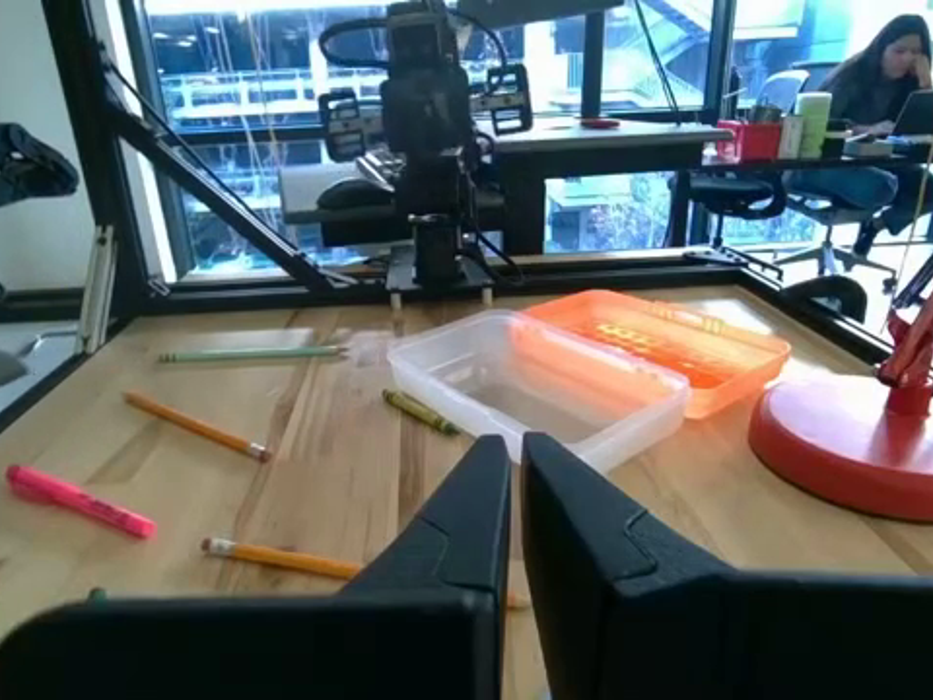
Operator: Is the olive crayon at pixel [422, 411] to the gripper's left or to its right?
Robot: left
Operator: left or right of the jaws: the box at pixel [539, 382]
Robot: right
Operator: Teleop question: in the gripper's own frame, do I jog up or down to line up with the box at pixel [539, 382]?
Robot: down
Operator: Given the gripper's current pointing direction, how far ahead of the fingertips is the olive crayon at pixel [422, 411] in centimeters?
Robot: 33.9
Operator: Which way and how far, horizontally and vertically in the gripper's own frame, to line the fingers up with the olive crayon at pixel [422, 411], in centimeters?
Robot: 3.3 left, 15.5 down
